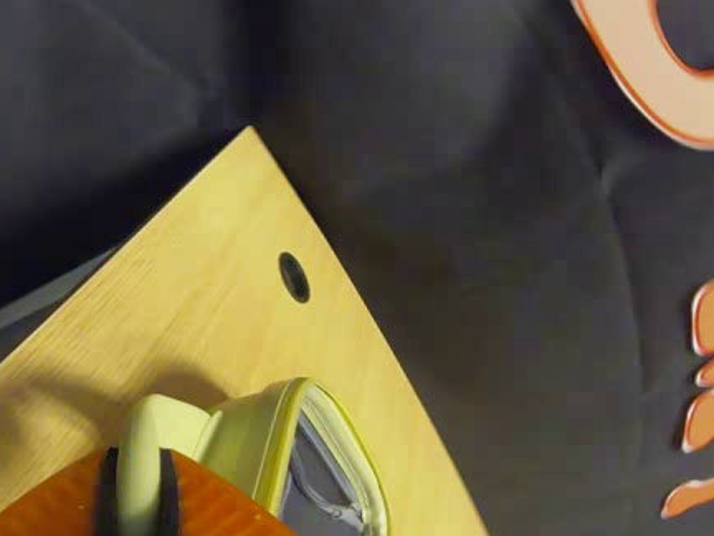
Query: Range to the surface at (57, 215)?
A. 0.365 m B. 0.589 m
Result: B
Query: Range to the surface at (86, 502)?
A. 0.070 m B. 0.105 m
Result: B
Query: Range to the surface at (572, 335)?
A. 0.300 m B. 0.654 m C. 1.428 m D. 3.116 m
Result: B
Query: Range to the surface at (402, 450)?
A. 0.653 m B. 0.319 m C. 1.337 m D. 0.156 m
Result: A
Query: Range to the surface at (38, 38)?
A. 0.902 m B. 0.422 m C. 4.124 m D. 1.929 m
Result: B
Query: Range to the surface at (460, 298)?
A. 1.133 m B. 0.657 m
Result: B
